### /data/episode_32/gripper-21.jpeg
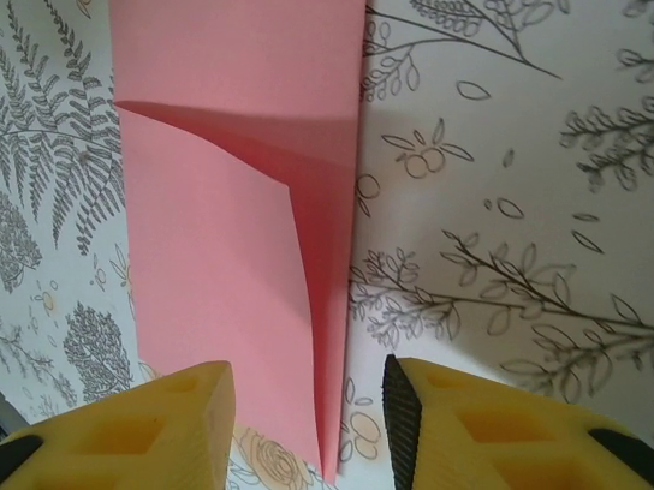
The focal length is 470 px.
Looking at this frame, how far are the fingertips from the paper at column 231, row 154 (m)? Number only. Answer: 0.065
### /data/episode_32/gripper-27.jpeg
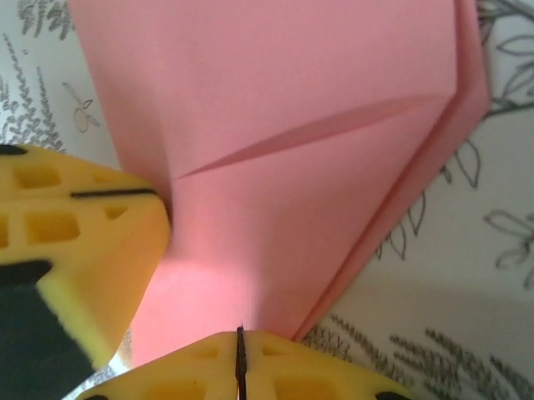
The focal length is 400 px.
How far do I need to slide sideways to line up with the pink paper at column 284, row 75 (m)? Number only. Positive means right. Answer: 0.007
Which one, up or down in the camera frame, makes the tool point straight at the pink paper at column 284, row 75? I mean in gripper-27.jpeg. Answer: up
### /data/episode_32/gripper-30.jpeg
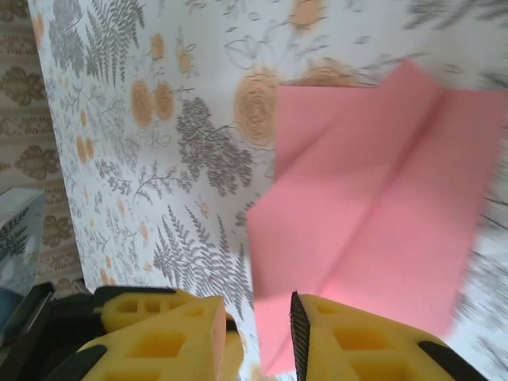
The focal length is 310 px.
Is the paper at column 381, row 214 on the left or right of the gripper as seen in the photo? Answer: right
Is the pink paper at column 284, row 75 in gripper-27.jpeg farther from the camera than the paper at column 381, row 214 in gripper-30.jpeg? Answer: no
